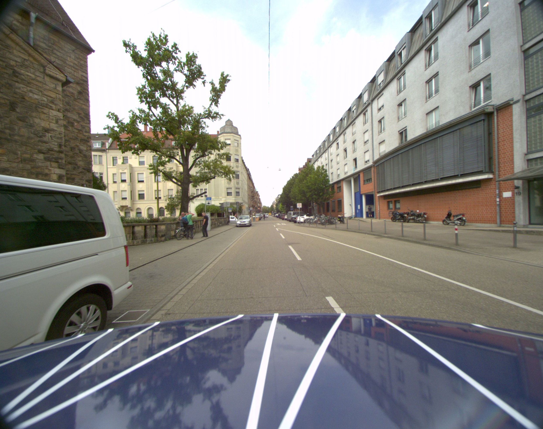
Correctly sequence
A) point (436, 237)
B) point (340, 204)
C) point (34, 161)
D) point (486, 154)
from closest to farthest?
point (34, 161), point (436, 237), point (486, 154), point (340, 204)

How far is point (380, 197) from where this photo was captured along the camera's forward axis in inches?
949

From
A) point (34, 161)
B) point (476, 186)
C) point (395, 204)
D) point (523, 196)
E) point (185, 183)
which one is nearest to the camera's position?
point (34, 161)

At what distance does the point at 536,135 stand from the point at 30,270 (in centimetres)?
1891

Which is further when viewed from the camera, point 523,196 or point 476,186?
point 476,186

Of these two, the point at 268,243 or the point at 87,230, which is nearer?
the point at 87,230

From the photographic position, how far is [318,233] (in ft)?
47.6

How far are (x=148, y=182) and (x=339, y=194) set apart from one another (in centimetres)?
3909

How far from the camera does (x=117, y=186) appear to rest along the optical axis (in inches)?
1624

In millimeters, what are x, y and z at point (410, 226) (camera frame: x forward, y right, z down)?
(15181, 10900, 907)

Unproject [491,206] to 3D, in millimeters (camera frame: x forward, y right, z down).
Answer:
(12018, 13850, -526)

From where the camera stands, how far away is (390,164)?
2045cm

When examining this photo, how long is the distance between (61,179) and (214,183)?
1389 inches

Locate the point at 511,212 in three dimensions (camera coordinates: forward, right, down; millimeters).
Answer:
(11011, 13874, -141)

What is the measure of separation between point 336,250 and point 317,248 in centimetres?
81

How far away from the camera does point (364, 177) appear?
28.1 m

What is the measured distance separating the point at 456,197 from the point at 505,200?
298 cm

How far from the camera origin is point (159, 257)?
25.6 feet

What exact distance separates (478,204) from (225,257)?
652 inches

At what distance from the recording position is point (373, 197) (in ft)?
97.8

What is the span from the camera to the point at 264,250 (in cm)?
911

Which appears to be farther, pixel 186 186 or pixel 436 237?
pixel 186 186

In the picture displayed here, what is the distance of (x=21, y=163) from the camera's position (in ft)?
22.3
